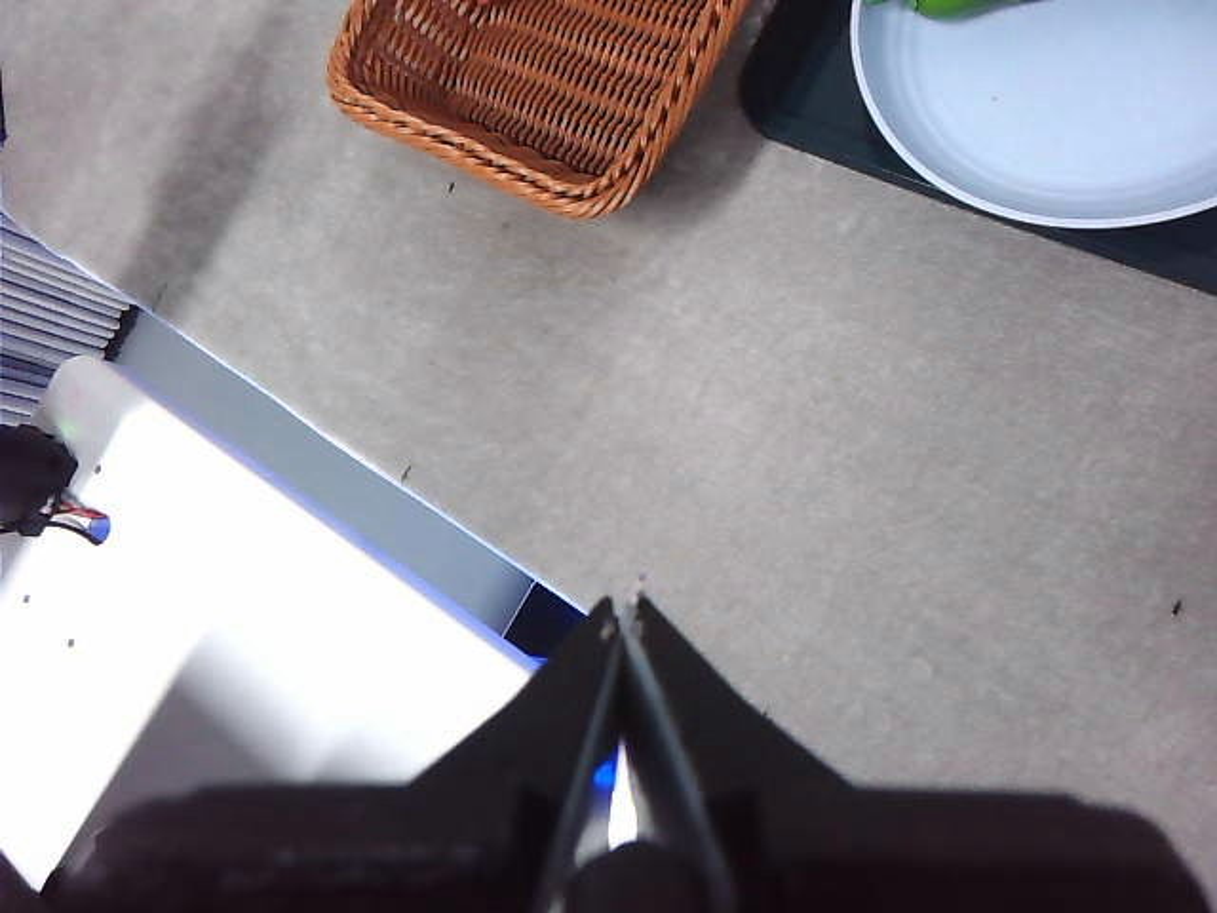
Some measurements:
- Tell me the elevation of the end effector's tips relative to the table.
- 245 mm.
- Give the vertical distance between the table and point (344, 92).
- 51 mm.
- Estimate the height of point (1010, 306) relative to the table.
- 0 mm.
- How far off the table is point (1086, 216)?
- 19 mm.
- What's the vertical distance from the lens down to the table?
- 374 mm.
